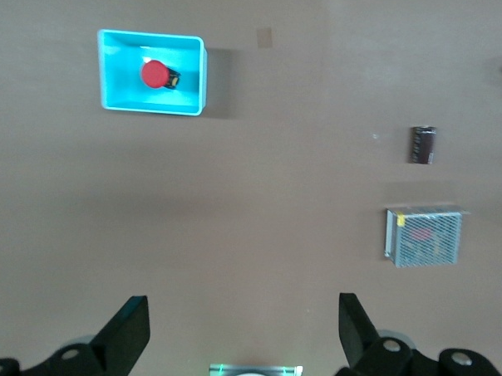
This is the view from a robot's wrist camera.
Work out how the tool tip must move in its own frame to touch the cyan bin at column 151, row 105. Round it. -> 17 cm to the left, then 15 cm up, then 36 cm forward
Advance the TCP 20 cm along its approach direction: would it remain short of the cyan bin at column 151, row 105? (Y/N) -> Y
